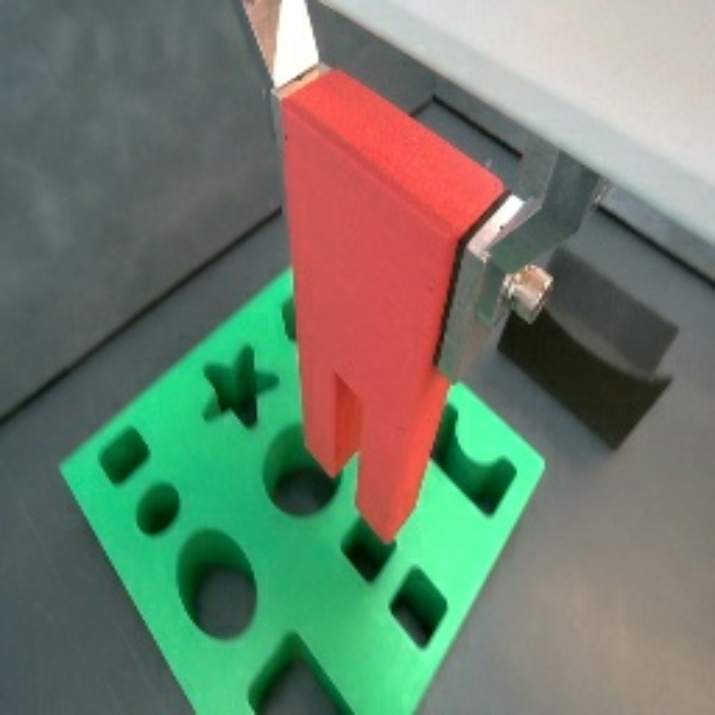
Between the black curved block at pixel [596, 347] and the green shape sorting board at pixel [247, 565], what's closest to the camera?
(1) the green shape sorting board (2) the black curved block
1
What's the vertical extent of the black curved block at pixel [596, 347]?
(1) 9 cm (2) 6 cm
2
